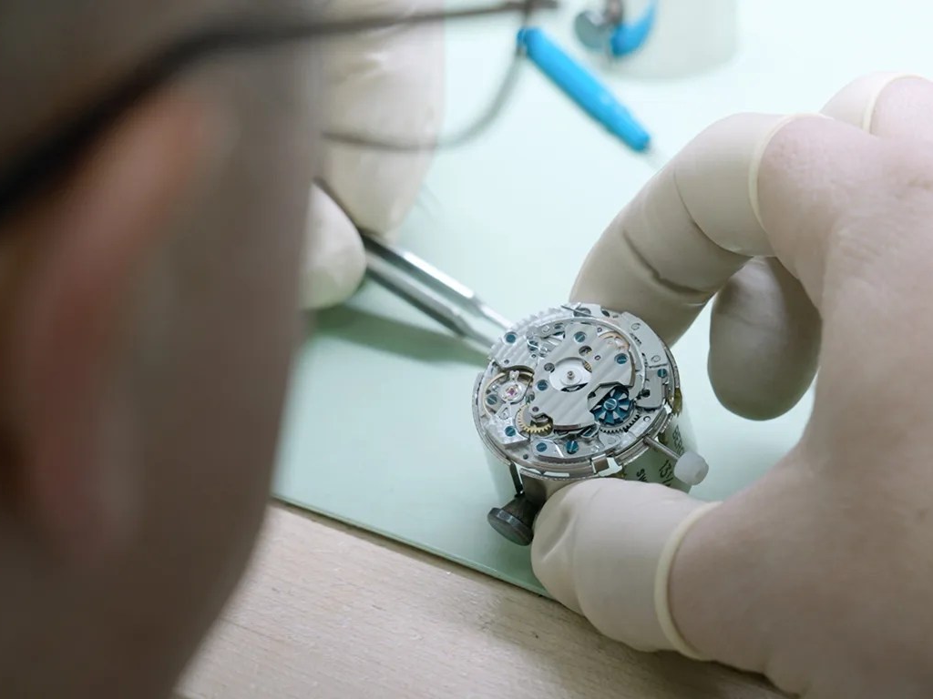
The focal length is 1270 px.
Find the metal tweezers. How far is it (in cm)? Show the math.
Position in the image: (427, 288)
Endpoints: (315, 183), (495, 339)
Size in the image = sqrt((495 - 315)^2 + (339 - 183)^2) = 238 px
Real size ≈ 3.8 cm
Depth = focal length * real size / size in the image = 1270 * 3.8 / 238 = 20.3 cm
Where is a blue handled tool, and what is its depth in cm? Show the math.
Position in the image: (584, 88)
Endpoints: (519, 31), (648, 148)
Size in the image = sqrt((648 - 519)^2 + (148 - 31)^2) = 174 px
Real size ≈ 3.3 cm
Depth = focal length * real size / size in the image = 1270 * 3.3 / 174 = 24.1 cm
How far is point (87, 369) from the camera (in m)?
0.087
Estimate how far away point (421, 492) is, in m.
0.183
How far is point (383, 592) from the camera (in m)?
0.168
